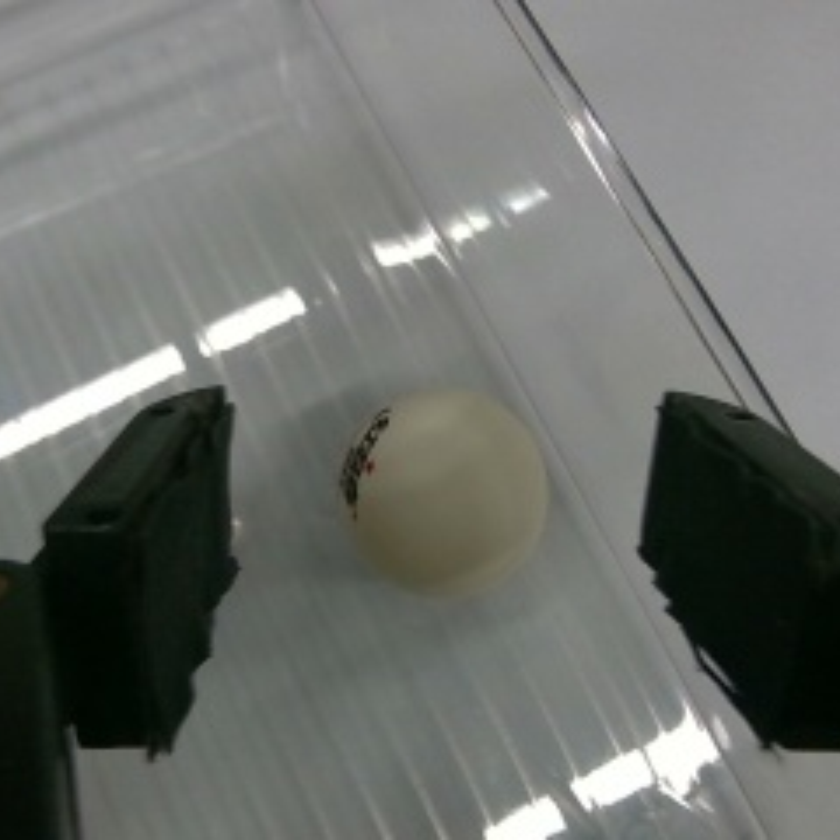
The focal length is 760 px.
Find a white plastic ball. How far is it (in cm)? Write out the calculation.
Position in the image: (442, 488)
Edge pixels: (419, 393), (473, 588)
Size in pixels = sqrt((473 - 419)^2 + (588 - 393)^2) = 202 px
Actual size: about 4.2 cm
Distance = focal length * actual size / size in pixels = 760 * 4.2 / 202 = 15.8 cm
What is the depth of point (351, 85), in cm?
19.1
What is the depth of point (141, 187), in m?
0.185
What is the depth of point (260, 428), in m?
0.174
